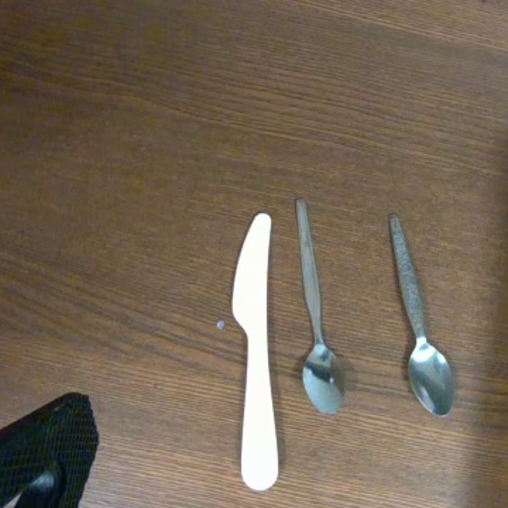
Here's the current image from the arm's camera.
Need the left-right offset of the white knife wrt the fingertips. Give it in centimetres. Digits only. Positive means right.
-4.3
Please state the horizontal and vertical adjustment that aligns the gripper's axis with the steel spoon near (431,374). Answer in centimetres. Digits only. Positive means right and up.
+7.6, -12.8
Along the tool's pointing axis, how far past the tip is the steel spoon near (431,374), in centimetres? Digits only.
16.3
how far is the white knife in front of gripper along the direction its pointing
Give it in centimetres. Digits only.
19.1
